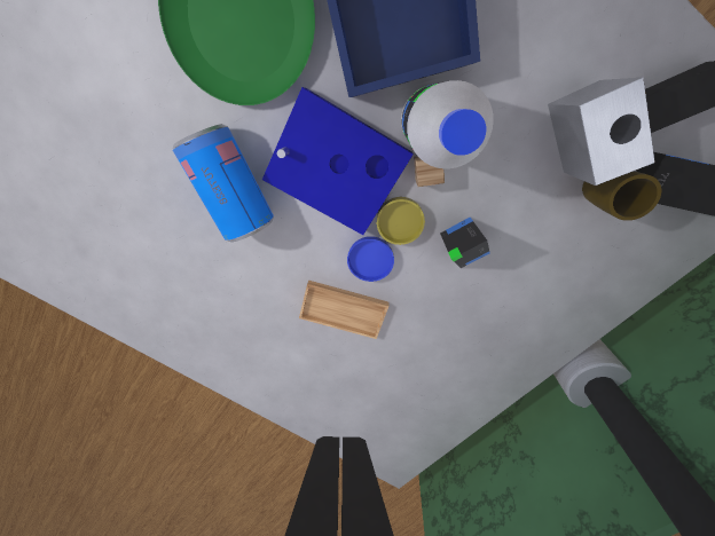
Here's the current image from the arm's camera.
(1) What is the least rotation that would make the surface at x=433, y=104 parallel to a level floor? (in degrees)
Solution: 58°
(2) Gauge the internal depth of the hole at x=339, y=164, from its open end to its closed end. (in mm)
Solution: 6 mm
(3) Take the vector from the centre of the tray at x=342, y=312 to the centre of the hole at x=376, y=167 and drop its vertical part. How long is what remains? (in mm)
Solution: 212 mm
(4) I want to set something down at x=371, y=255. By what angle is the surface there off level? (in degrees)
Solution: 0°
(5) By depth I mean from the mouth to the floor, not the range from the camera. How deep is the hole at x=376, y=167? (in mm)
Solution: 12 mm
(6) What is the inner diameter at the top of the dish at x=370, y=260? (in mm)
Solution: 58 mm
